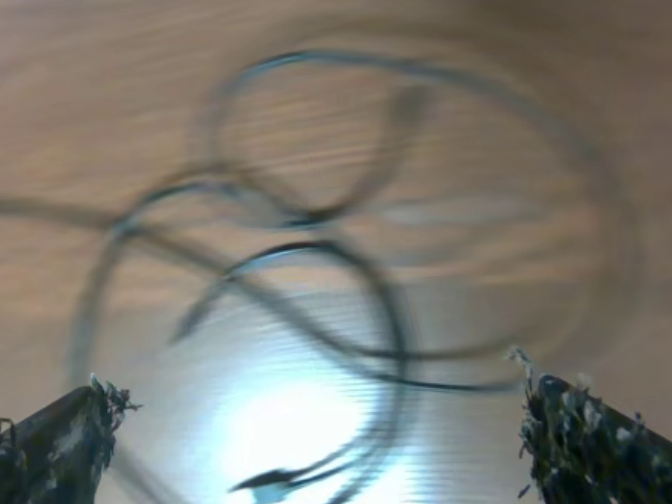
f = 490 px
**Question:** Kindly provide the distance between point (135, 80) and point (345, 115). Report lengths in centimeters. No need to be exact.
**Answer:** 14 cm

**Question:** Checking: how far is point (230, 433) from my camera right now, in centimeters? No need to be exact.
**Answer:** 32 cm

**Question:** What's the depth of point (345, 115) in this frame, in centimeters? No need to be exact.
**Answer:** 30 cm

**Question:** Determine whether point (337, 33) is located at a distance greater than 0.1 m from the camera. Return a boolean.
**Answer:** true

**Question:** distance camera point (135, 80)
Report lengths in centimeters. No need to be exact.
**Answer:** 31 cm

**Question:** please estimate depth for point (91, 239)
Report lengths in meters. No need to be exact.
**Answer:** 0.32 m

